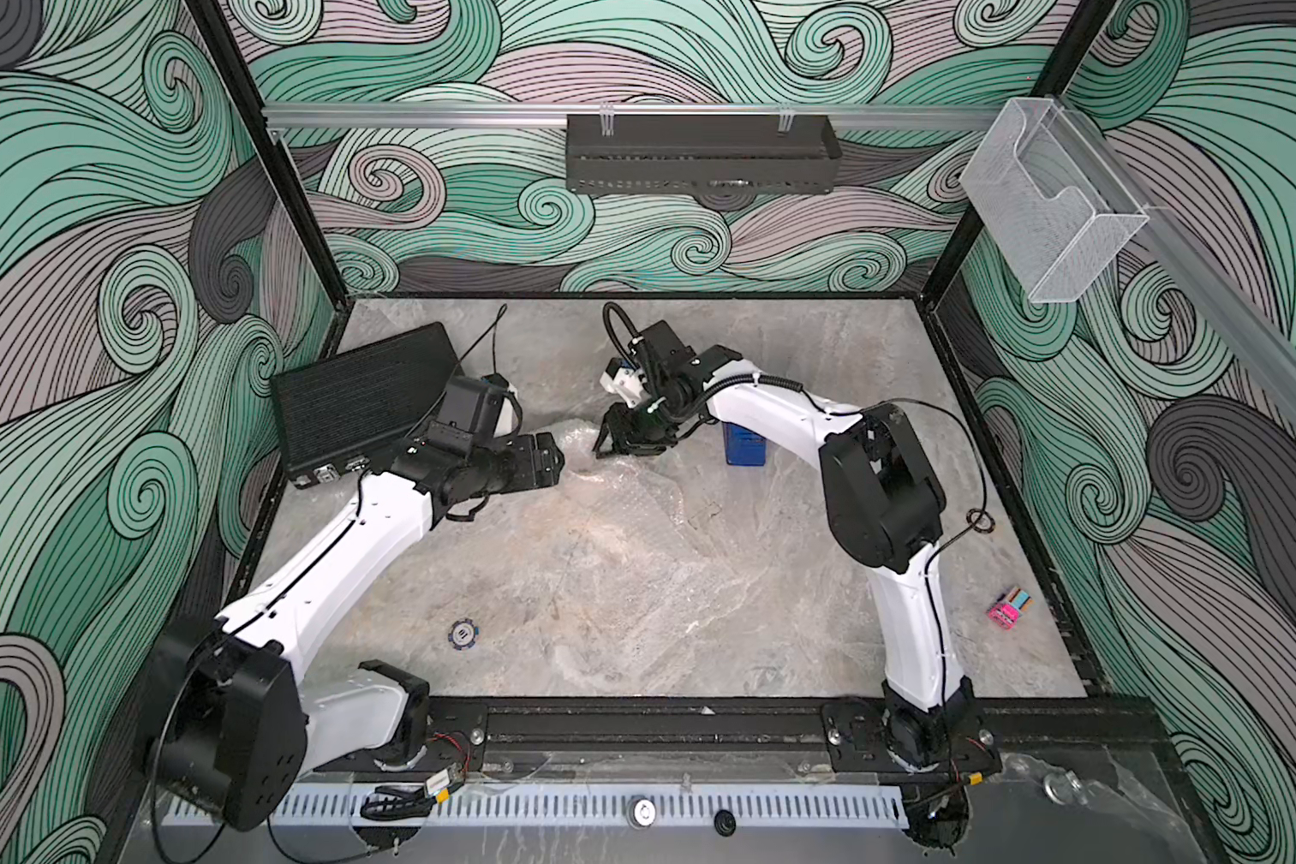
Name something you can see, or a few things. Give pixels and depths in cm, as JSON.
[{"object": "black ribbed case", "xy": [338, 415], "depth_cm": 98.4}, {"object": "pink small box", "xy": [1004, 612], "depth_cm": 82.3}]
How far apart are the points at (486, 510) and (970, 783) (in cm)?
68.8
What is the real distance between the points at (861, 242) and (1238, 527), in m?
0.680
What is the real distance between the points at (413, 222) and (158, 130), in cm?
42.3
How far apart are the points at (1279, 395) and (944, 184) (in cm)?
59.4
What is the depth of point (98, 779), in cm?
68.5
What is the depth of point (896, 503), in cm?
56.1
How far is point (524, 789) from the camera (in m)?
0.717
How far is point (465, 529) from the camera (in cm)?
92.9
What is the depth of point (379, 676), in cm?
65.0
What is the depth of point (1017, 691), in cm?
78.4
